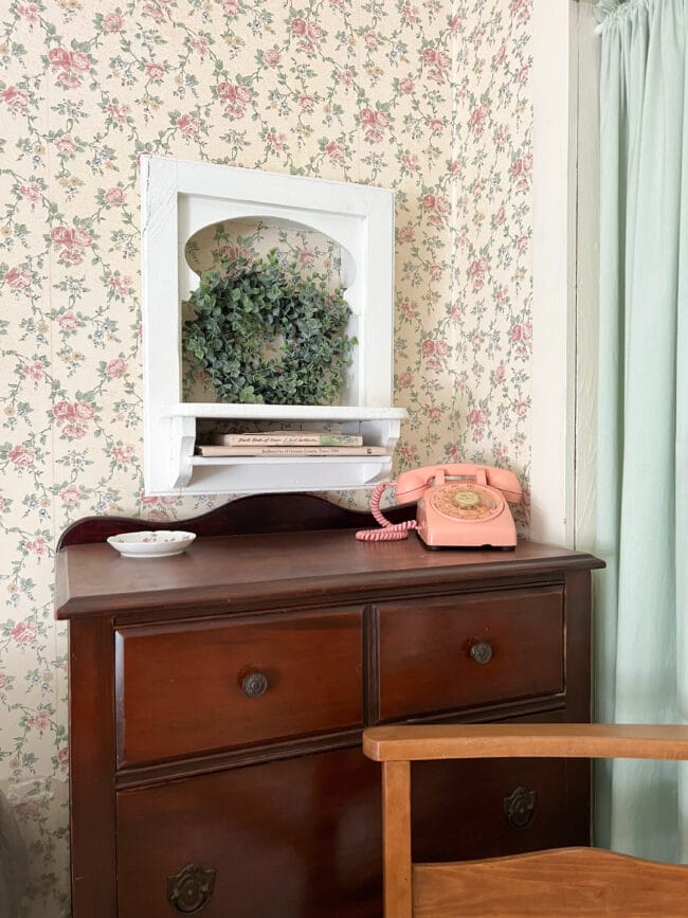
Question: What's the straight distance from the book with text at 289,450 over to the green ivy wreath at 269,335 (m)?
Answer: 0.23 m

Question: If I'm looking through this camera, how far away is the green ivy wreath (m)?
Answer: 1.76 m

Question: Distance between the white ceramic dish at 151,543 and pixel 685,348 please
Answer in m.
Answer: 0.85 m

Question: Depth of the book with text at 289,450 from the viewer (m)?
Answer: 1.66 m

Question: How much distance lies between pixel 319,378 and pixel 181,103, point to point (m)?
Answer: 0.53 m

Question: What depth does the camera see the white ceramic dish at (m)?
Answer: 1.50 m

